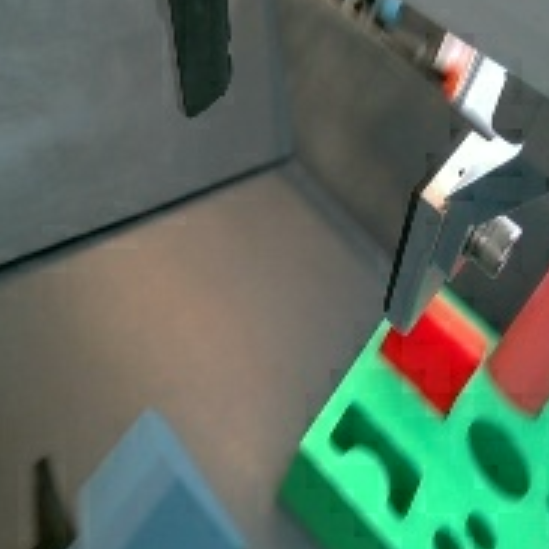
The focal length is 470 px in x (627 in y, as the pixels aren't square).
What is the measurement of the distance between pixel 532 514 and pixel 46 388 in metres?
0.357

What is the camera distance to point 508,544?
319 millimetres

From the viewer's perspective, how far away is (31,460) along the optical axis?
296 millimetres

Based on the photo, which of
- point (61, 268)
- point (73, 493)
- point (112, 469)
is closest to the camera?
point (112, 469)

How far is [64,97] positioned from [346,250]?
0.312 m

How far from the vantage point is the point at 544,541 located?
13.03 inches

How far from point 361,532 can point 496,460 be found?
0.158 m

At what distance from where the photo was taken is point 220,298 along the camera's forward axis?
432 mm

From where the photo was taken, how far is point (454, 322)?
35.3 cm

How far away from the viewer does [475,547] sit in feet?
1.087

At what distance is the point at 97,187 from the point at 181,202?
9.3 cm

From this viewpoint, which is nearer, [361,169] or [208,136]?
[208,136]

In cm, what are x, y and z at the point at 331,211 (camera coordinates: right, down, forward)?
(7.0, -5.8, 57.5)

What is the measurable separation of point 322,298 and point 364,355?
109mm

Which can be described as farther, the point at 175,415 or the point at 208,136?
the point at 208,136

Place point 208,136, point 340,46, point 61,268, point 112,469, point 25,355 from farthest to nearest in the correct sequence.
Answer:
point 340,46, point 208,136, point 61,268, point 25,355, point 112,469

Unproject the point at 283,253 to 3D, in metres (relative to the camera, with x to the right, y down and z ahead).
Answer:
(0.010, -0.017, 0.499)

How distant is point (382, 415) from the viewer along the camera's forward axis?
0.347 m

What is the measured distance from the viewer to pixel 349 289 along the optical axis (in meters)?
0.501

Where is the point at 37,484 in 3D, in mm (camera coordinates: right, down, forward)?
(-115, 76, 225)

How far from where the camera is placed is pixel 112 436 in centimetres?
32.3

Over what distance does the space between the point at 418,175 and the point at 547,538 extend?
0.297 m

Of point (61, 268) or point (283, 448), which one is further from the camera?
point (61, 268)
